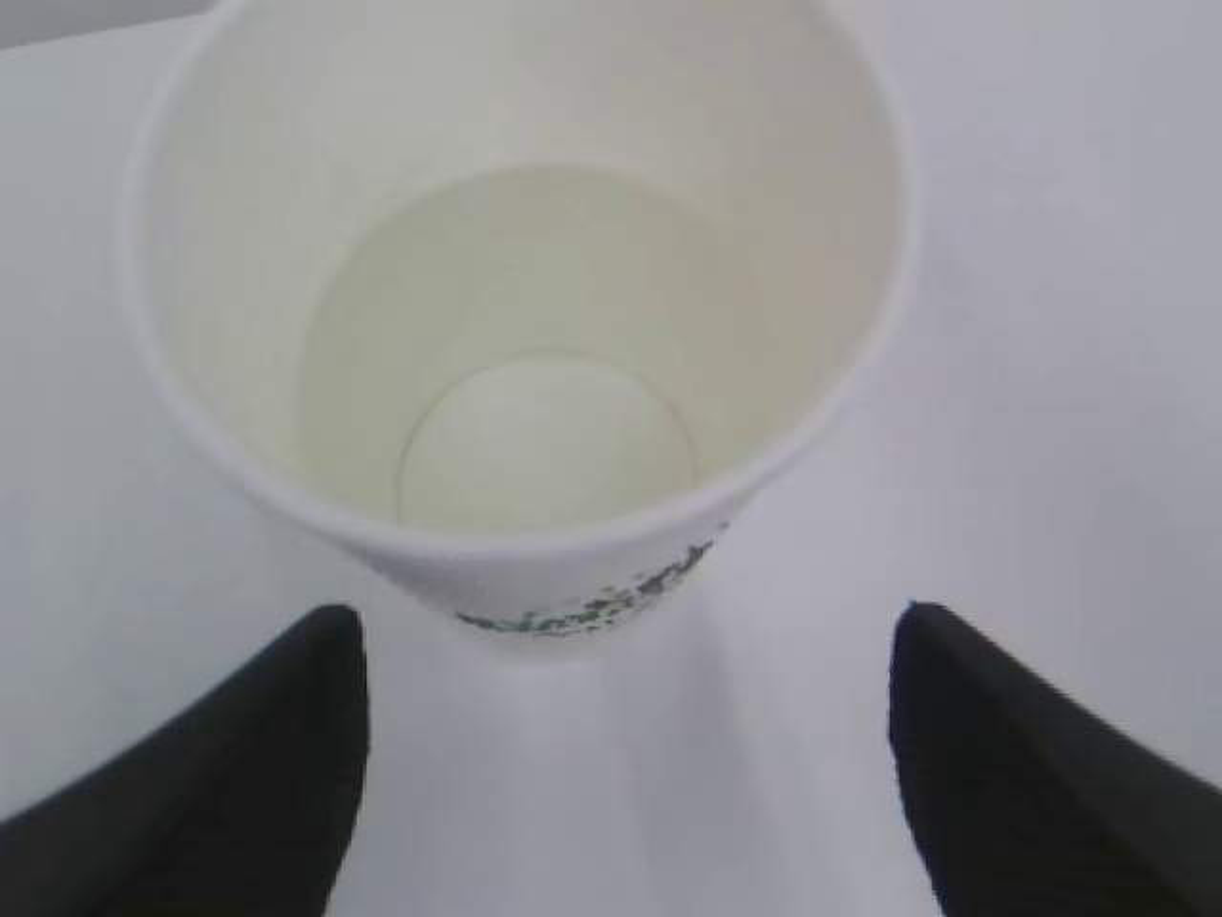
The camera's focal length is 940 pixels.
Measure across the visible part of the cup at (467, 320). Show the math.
True size ≈ 7.5 cm
Endpoints: (130, 320), (896, 320)
Size in the image = 896 - 130 = 766 px
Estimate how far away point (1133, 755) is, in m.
0.081
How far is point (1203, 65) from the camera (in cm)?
27.9
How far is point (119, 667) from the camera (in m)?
0.192
